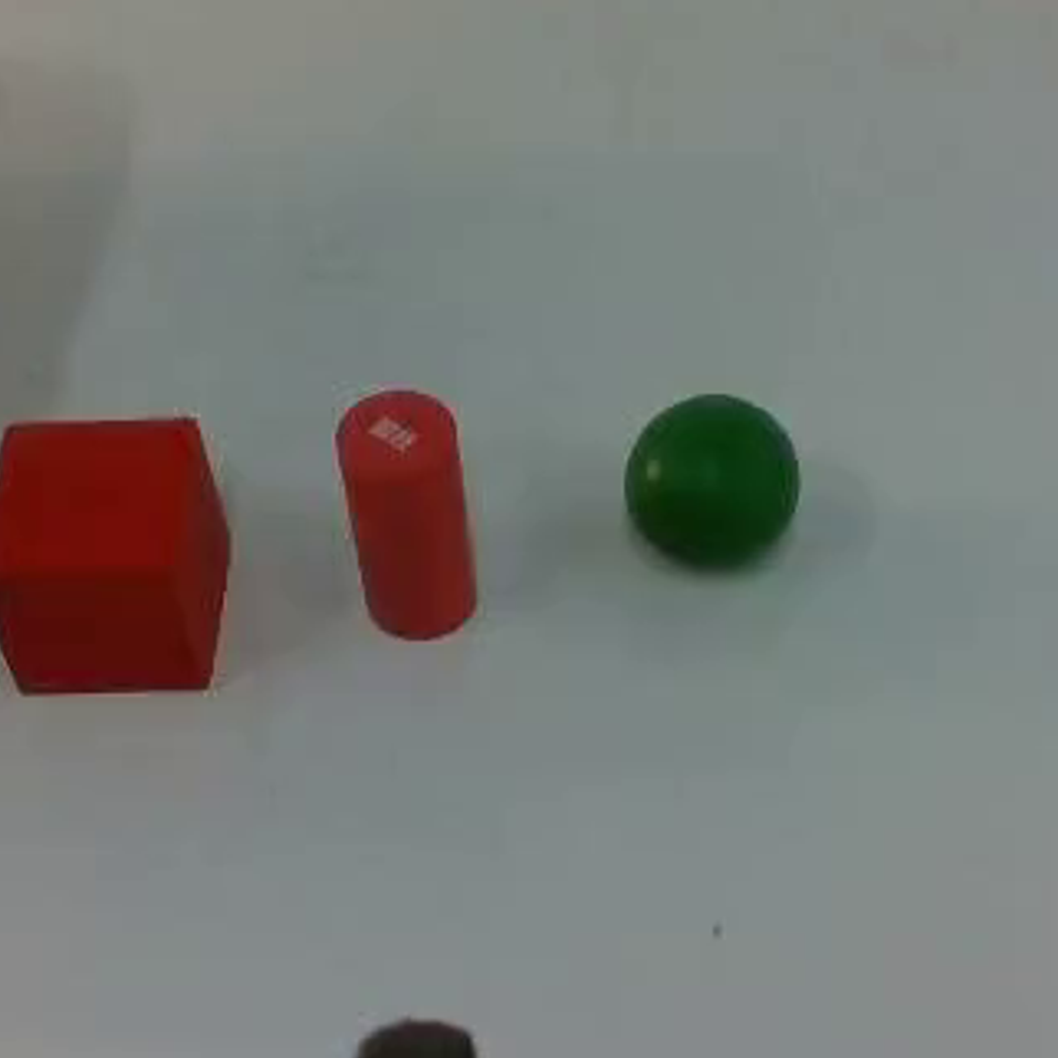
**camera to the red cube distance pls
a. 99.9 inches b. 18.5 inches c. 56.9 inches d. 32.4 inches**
b

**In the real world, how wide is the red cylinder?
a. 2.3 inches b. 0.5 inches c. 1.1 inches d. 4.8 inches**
c

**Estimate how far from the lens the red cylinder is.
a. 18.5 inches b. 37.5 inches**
a

